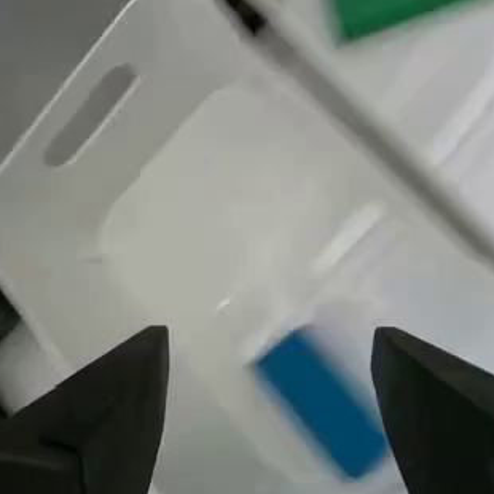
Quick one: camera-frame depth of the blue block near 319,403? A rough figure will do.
The blue block near 319,403 has a depth from the camera of 23 cm.
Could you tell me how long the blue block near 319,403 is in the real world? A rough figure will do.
At its longest, the blue block near 319,403 measures roughly 6 cm.
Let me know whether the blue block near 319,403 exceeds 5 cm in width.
No
